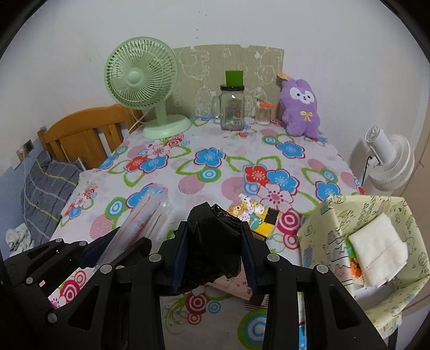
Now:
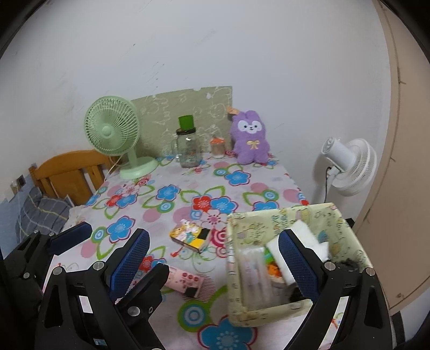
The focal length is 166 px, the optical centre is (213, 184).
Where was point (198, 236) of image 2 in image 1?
[265, 219]
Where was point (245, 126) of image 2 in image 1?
[298, 94]
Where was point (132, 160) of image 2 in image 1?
[160, 117]
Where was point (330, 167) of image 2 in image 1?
[371, 157]
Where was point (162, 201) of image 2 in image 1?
[203, 167]
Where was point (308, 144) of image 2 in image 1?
[351, 128]
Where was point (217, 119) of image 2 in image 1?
[264, 82]
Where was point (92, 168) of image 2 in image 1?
[109, 127]
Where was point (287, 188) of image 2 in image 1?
[344, 171]
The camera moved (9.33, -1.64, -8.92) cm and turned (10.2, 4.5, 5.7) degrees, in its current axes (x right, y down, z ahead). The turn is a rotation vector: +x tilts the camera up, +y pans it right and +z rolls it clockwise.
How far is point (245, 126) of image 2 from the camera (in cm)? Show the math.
In image 1: (298, 94)
Lens distortion: too large to triangulate
Depth ≈ 58.1 cm
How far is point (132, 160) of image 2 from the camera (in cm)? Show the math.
In image 1: (160, 117)
Lens distortion: too large to triangulate
Depth ≈ 60.3 cm
